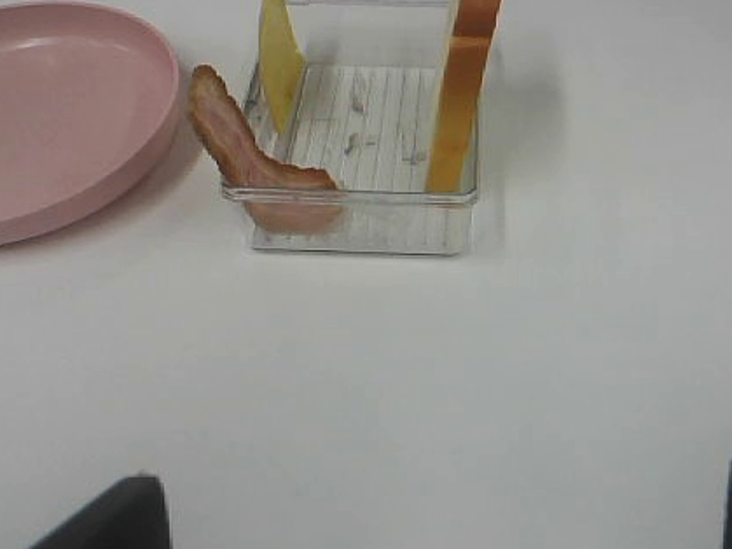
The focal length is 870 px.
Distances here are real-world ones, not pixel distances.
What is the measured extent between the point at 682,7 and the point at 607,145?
16.5 centimetres

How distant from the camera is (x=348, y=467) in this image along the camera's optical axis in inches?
15.44

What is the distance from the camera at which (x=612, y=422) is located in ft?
1.304

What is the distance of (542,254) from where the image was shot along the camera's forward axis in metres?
0.471

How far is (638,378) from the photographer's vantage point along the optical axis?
41.3 cm

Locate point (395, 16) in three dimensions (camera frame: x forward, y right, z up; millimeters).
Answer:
(569, 20, 166)

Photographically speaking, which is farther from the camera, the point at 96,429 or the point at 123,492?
the point at 96,429

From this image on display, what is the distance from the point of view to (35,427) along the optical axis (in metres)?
0.419

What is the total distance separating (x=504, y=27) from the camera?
61.5 cm

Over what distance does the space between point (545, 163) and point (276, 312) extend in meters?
0.187

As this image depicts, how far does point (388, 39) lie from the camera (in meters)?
0.581

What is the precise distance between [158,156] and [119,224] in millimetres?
46

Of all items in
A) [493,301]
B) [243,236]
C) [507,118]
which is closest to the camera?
[493,301]

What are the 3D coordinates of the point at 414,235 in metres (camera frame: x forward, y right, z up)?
(0.465, 0.026, 0.021)

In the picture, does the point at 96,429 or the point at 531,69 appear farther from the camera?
the point at 531,69

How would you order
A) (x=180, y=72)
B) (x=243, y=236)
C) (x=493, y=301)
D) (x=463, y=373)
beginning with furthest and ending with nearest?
1. (x=180, y=72)
2. (x=243, y=236)
3. (x=493, y=301)
4. (x=463, y=373)

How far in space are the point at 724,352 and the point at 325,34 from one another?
0.327 meters

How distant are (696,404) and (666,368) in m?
0.024

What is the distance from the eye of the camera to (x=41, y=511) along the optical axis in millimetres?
390

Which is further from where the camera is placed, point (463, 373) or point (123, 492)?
point (463, 373)

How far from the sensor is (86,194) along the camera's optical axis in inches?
19.13

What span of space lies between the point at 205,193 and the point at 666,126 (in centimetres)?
28.4

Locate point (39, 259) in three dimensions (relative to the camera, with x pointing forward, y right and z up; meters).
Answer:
(0.491, -0.175, 0.008)
